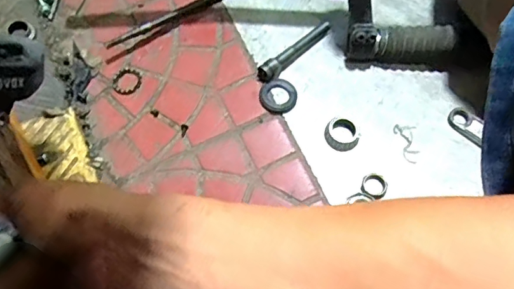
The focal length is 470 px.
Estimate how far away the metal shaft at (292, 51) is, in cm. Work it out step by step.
Opposite edges: (257, 77), (330, 27)
Real size ≈ 12.1 cm
Size in the image = sqrt((330 - 257)^2 + (77 - 27)^2) = 88 px
Depth = focal length * real size / size in the image = 470 * 12.1 / 88 = 64.6 cm
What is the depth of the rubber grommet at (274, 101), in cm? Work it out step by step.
Opposite edges: (258, 97), (297, 97)
Real size ≈ 5.2 cm
Size in the image = 297 - 258 = 39 px
Depth = focal length * real size / size in the image = 470 * 5.2 / 39 = 62.7 cm
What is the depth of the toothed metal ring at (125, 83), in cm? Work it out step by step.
Opposite edges: (112, 82), (142, 82)
Real size ≈ 4.2 cm
Size in the image = 142 - 112 = 30 px
Depth = focal length * real size / size in the image = 470 * 4.2 / 30 = 65.8 cm
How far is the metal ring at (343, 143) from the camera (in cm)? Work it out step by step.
Opposite edges: (323, 135), (359, 135)
Real size ≈ 4.7 cm
Size in the image = 359 - 323 = 36 px
Depth = focal length * real size / size in the image = 470 * 4.7 / 36 = 61.4 cm
